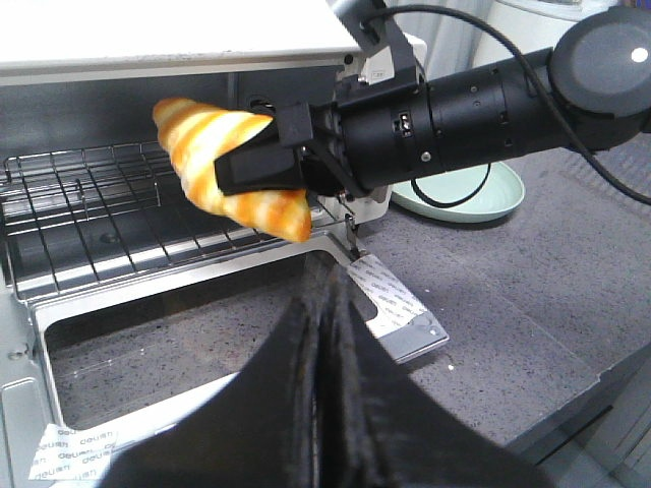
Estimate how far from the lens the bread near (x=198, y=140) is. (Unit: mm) ~333 mm
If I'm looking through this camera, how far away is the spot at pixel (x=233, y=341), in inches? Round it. ~15 in
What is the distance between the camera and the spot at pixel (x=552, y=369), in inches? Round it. ~16 in
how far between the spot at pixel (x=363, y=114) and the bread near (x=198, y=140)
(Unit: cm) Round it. ~12 cm
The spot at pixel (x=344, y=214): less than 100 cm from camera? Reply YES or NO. YES
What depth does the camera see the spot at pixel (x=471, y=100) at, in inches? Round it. ~10 in
